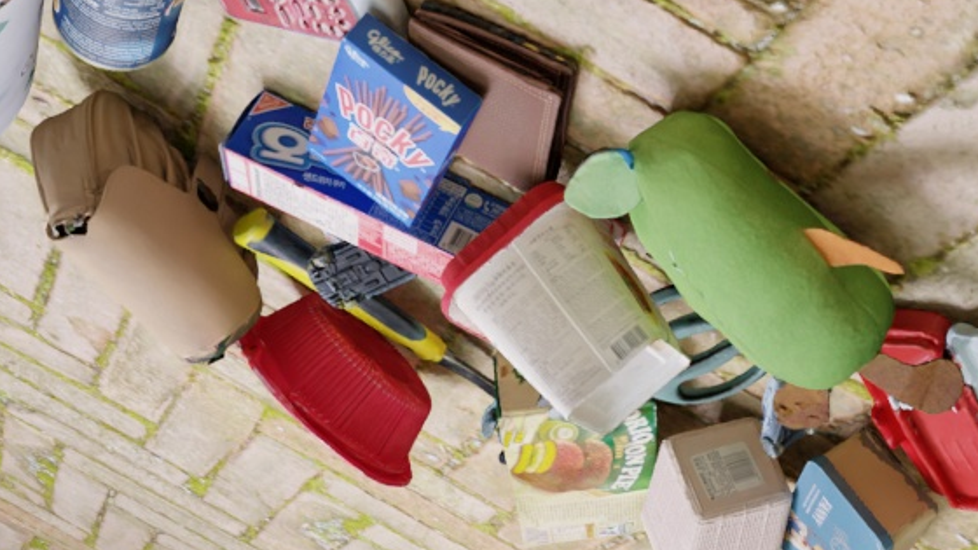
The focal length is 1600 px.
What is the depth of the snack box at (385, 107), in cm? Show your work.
Opposite edges: (330, 70), (453, 158)
Physical size ~ 9.2 cm
Size in pixels = sqrt((453 - 330)**2 + (158 - 70)**2) = 151 px
Distance from the camera = focal length * physical size / size in pixels = 1600 * 9.2 / 151 = 97.5 cm
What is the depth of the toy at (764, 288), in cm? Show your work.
Opposite edges: (651, 124), (940, 411)
Physical size ~ 23.6 cm
Size in pixels = sqrt((940 - 651)**2 + (411 - 124)**2) = 407 px
Distance from the camera = focal length * physical size / size in pixels = 1600 * 23.6 / 407 = 92.8 cm
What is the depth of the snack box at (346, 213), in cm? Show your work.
Opposite edges: (230, 131), (473, 239)
Physical size ~ 18.0 cm
Size in pixels = sqrt((473 - 230)**2 + (239 - 131)**2) = 266 px
Distance from the camera = focal length * physical size / size in pixels = 1600 * 18.0 / 266 = 108.3 cm
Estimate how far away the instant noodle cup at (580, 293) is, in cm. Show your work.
Opposite edges: (483, 230), (649, 399)
Physical size ~ 14.7 cm
Size in pixels = sqrt((649 - 483)**2 + (399 - 230)**2) = 237 px
Distance from the camera = focal length * physical size / size in pixels = 1600 * 14.7 / 237 = 99.2 cm
